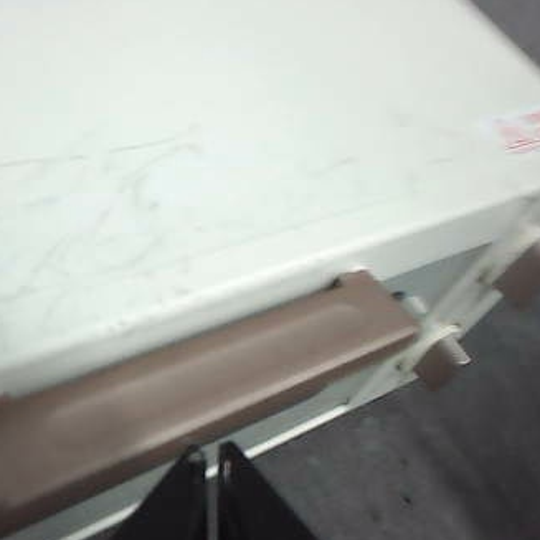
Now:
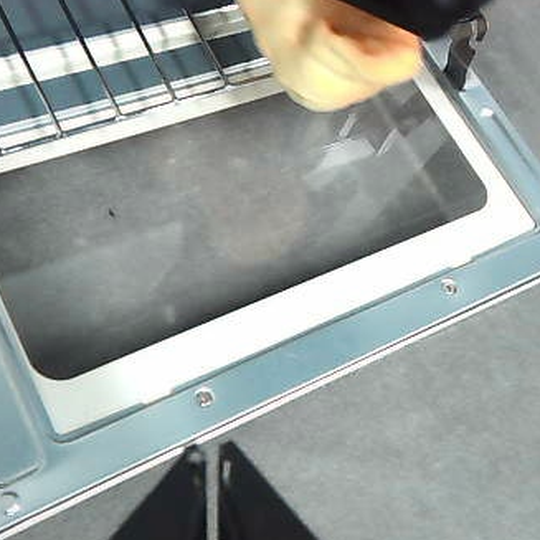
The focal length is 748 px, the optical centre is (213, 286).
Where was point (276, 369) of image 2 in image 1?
out of view
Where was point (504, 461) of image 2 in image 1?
out of view
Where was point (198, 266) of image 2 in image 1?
out of view
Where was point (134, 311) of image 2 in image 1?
out of view
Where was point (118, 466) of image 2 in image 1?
out of view
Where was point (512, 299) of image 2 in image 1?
out of view
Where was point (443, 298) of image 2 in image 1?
out of view
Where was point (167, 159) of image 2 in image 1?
out of view
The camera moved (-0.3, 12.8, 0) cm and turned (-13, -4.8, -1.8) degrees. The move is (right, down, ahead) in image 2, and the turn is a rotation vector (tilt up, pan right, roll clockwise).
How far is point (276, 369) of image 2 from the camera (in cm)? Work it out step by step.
In image 1: out of view, so can't triangulate
Depth ≈ 28.5 cm
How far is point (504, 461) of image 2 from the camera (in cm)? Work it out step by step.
In image 1: out of view, so can't triangulate
Depth ≈ 34.1 cm
